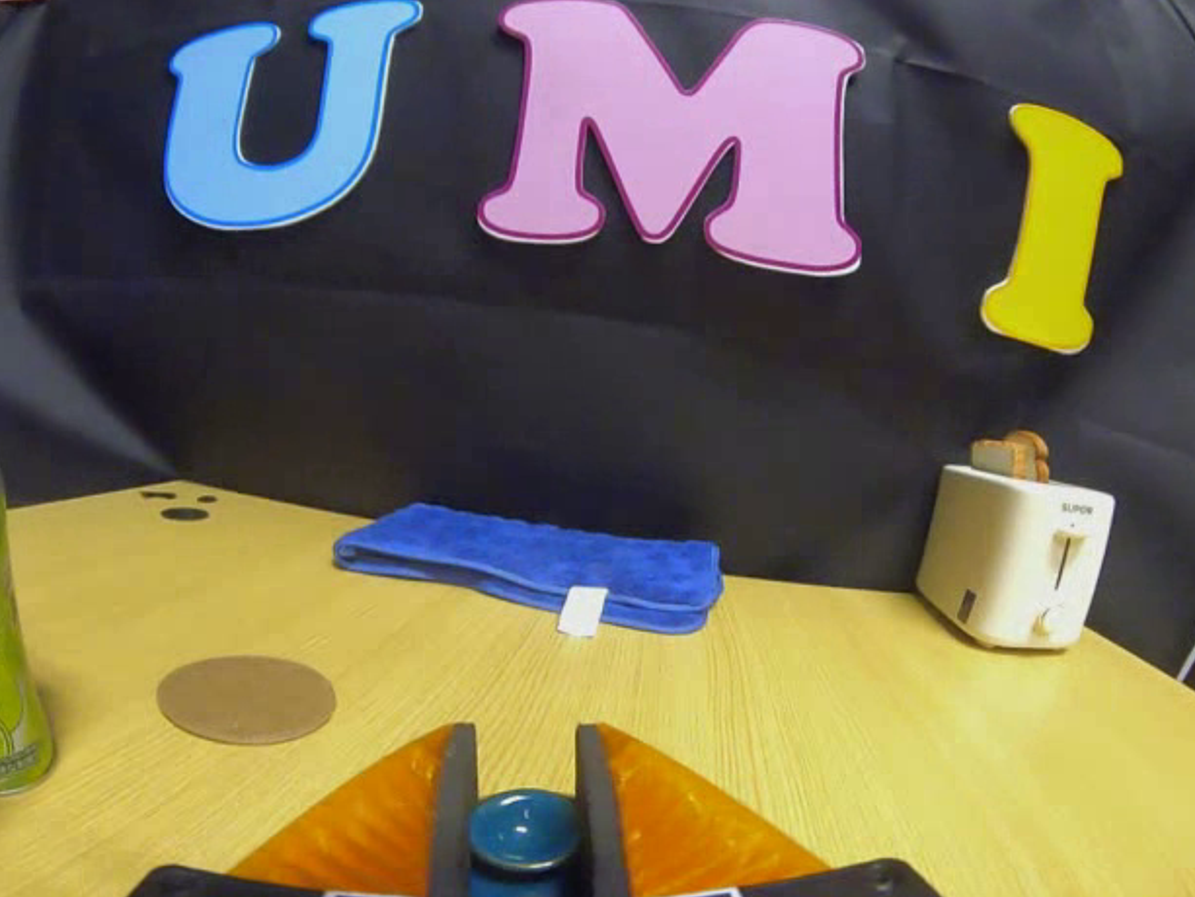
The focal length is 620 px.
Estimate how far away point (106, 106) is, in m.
0.568
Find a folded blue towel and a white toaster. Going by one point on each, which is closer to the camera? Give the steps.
Folded blue towel: pixel (535, 560), depth: about 61.7 cm
White toaster: pixel (1012, 556), depth: about 42.5 cm
Comparison: 42.5 < 61.7
Closer to the camera: white toaster
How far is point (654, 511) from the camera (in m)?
0.688
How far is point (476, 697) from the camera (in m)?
0.353
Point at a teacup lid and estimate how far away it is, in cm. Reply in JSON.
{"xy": [521, 837], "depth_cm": 9.6}
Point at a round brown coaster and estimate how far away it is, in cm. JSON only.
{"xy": [246, 699], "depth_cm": 29.9}
